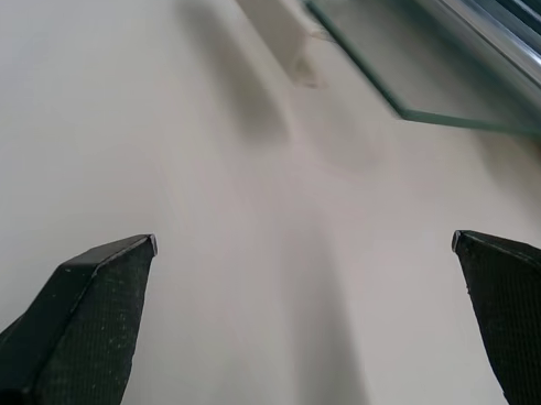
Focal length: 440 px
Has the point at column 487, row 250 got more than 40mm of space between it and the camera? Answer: Yes.
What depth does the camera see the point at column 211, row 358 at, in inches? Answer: Roughly 5.0in.
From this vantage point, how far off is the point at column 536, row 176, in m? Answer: Approximately 0.211m.
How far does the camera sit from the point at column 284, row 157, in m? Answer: Looks like 0.191m.
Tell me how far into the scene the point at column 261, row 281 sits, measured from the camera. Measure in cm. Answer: It's roughly 15.0cm from the lens.
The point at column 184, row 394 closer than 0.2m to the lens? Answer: Yes.
